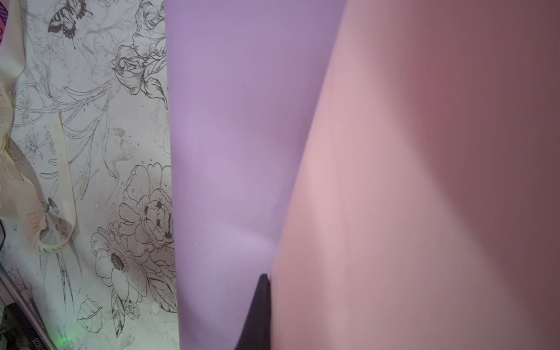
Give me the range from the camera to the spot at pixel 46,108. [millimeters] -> 255
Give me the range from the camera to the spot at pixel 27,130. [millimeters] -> 273
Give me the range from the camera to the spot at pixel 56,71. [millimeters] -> 242
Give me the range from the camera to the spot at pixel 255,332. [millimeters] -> 64
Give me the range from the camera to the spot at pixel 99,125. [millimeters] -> 221
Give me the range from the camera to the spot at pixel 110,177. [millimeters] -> 220
